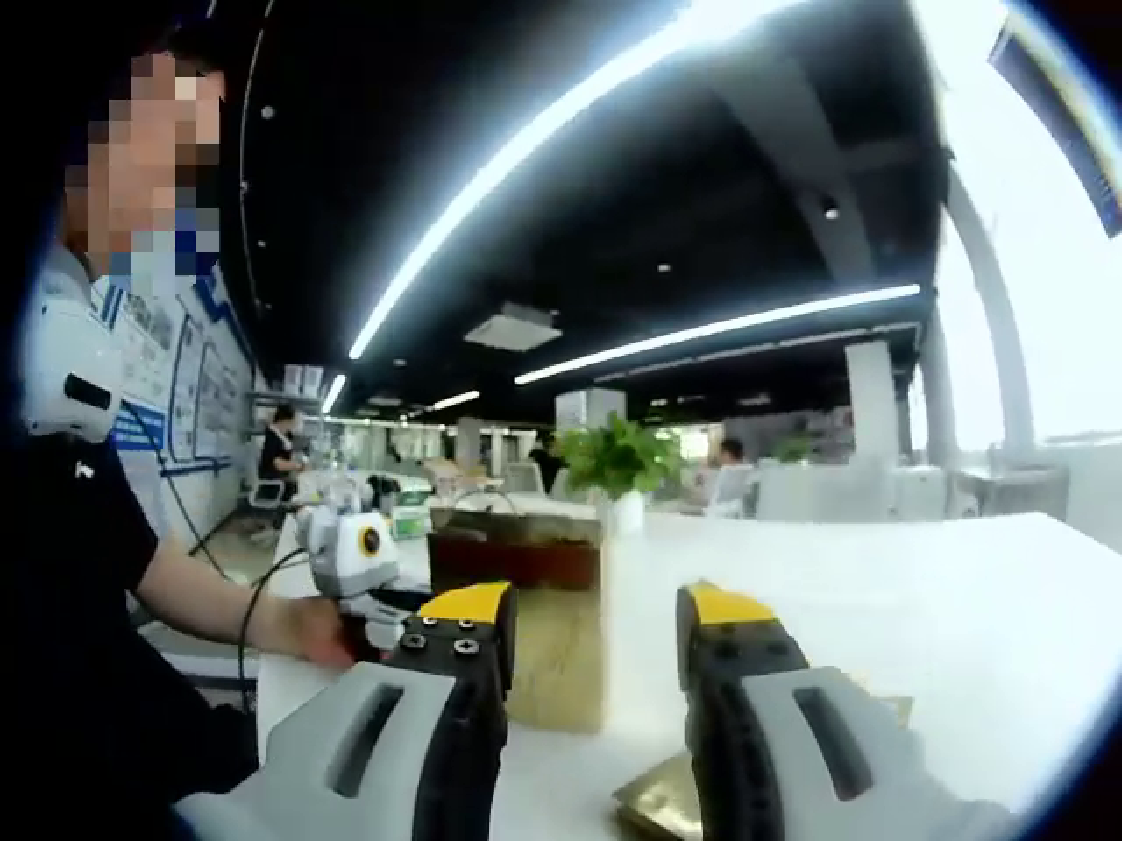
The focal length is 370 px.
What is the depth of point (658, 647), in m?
0.35
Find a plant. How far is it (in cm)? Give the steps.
Position in the image: (621, 456)
Opposite edges: (610, 414), (629, 489)
Size in pixels = √((629 − 610)² + (489 − 414)²) = 77 px
Physical size ≈ 20.9 cm
Distance from the camera = focal length × physical size / size in pixels = 370 × 20.9 / 77 = 100.4 cm
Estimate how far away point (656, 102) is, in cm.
157.2
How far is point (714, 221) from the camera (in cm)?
264.5
